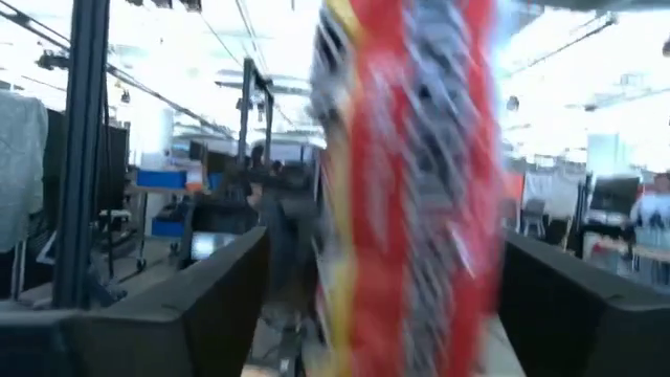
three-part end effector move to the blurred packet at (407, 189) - right by 1 cm, up by 3 cm, back by 3 cm
